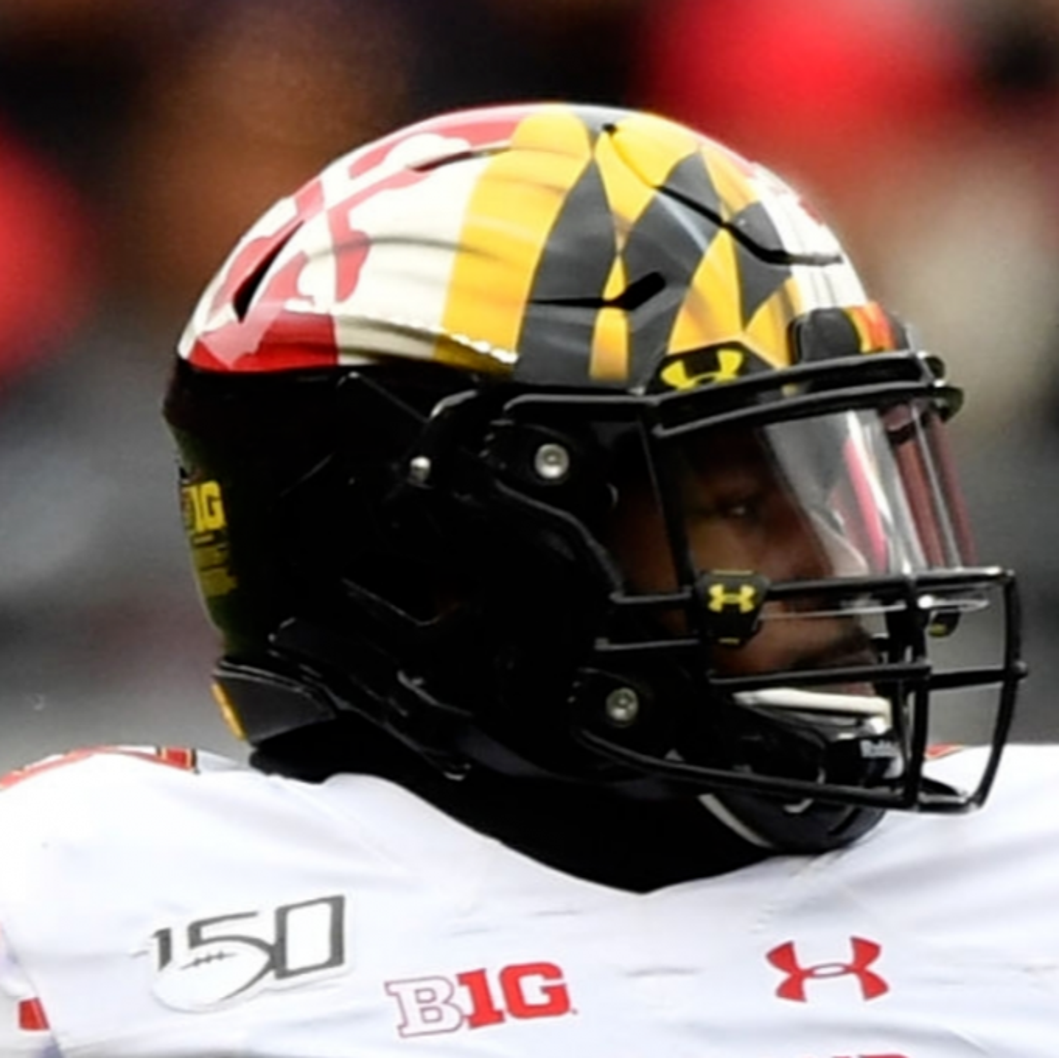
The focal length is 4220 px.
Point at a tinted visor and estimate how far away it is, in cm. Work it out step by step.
Pixel: (821, 495)
Edges: (678, 495), (958, 498)
Size in the image = √((958 − 678)² + (498 − 495)²) = 280 px
True size ≈ 10.7 cm
Depth = focal length × true size ÷ size in the image = 4220 × 10.7 ÷ 280 = 161.3 cm
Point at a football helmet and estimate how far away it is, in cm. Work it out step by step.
Pixel: (588, 476)
Edges: (209, 290), (1011, 700)
Size in the image = √((1011 − 209)² + (700 − 290)²) = 901 px
True size ≈ 34.7 cm
Depth = focal length × true size ÷ size in the image = 4220 × 34.7 ÷ 901 = 162.5 cm
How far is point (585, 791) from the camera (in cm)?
163.7
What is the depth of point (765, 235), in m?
1.655
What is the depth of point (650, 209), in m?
1.648
